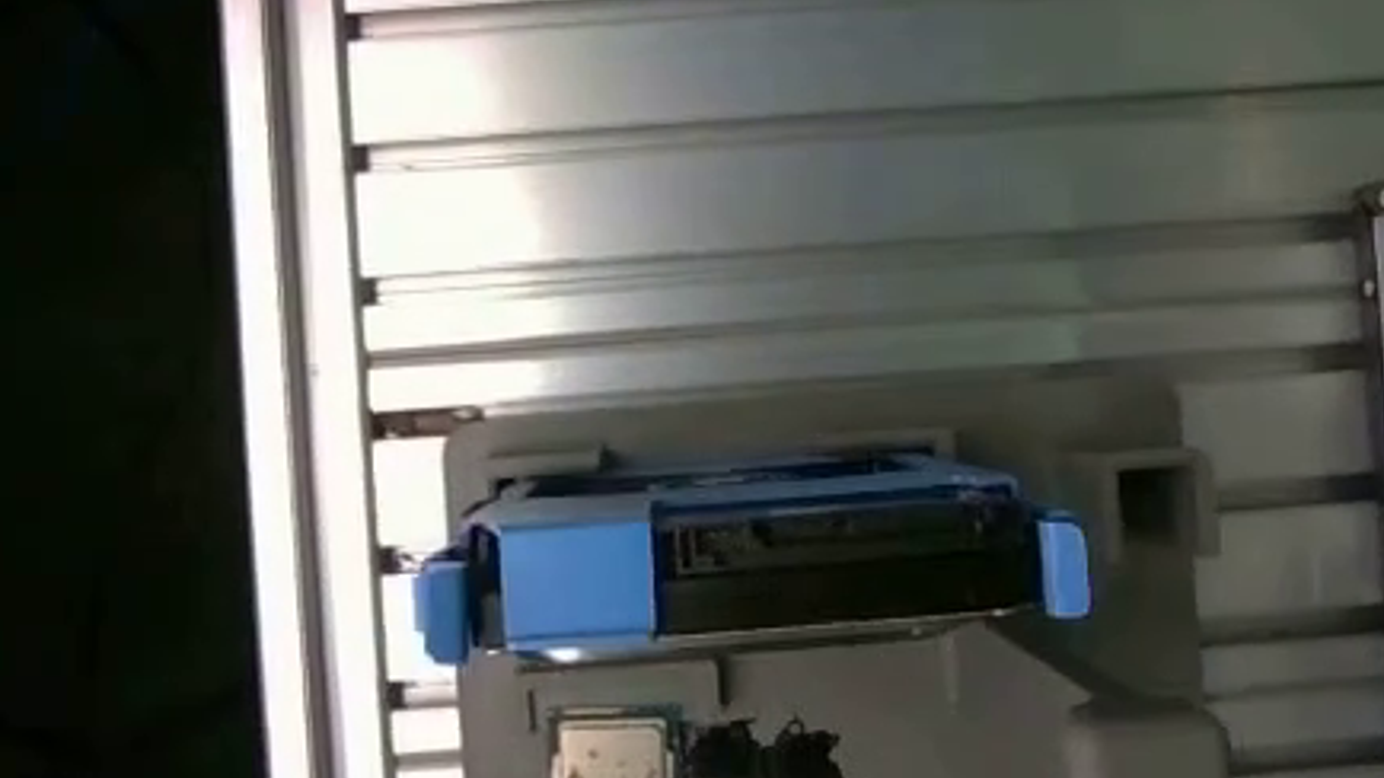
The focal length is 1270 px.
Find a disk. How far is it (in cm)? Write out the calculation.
Pixel: (824, 565)
Endpoints: (423, 575), (1078, 525)
Size in pixels = sqrt((1078 - 423)^2 + (575 - 525)^2) = 657 px
Real size ≈ 11.0 cm
Distance = focal length * real size / size in pixels = 1270 * 11.0 / 657 = 21.3 cm
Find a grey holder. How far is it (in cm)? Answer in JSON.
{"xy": [1108, 763], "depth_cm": 22.9}
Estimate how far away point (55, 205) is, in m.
1.193
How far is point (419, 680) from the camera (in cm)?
37.3
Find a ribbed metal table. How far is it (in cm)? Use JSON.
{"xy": [935, 33], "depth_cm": 38.2}
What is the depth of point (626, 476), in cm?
35.9
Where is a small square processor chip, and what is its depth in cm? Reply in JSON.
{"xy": [607, 776], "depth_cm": 35.1}
